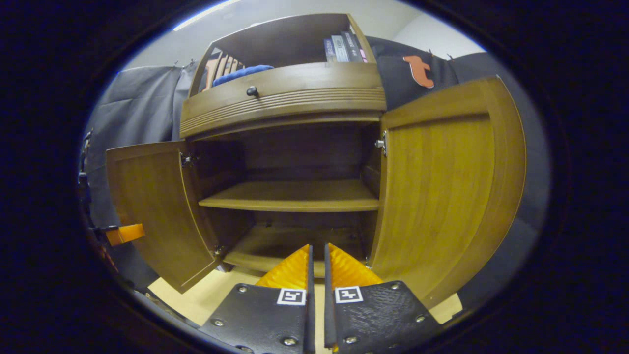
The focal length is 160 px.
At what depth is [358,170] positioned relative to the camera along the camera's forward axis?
2.102ft

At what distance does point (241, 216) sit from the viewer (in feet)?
2.037

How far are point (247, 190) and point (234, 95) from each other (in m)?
0.347

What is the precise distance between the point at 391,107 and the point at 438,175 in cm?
71.1

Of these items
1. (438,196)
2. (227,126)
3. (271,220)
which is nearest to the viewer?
(438,196)

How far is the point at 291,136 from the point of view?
0.633 meters

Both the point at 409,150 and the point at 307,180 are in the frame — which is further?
the point at 307,180

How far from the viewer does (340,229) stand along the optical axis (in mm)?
694

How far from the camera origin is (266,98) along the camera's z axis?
0.930ft

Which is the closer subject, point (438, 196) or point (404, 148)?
point (438, 196)

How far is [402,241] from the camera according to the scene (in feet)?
0.738

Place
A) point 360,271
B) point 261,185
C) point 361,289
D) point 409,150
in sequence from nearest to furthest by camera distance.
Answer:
1. point 361,289
2. point 360,271
3. point 409,150
4. point 261,185

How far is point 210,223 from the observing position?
0.416 meters

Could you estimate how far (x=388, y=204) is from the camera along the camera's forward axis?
0.997 ft

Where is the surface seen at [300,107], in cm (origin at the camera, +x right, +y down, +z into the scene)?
(-2.9, -16.4, 28.1)

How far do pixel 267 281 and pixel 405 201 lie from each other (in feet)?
0.774

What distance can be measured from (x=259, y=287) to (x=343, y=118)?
1.056 ft

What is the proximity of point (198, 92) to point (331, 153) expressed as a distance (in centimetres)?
59.6

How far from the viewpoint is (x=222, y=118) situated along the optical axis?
0.296m

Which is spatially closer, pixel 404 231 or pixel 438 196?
pixel 438 196

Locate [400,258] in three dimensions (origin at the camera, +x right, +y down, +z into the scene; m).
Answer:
(0.155, 0.159, 0.222)

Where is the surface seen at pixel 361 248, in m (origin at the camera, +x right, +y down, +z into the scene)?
(0.182, 0.295, 0.533)

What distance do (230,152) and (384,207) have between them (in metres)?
0.595
